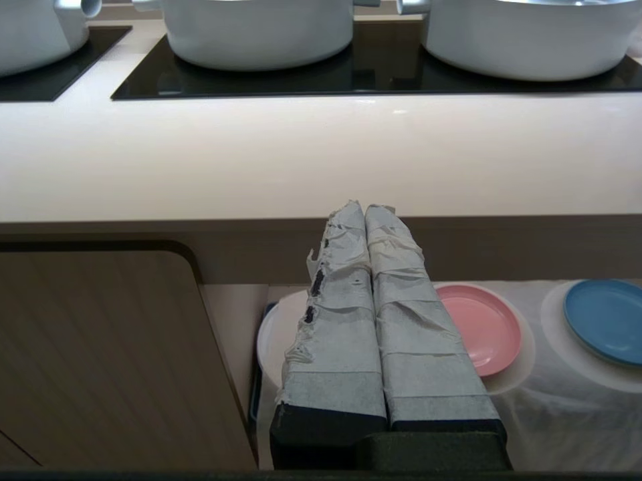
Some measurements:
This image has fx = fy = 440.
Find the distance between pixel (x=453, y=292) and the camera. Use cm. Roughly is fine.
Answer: 85 cm
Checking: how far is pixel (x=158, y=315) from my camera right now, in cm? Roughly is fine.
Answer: 51 cm
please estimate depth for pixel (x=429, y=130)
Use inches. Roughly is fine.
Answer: 21 in
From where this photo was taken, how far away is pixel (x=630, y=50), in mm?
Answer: 733 mm
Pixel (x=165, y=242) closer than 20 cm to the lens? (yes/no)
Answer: No
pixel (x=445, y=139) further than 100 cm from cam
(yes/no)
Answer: No
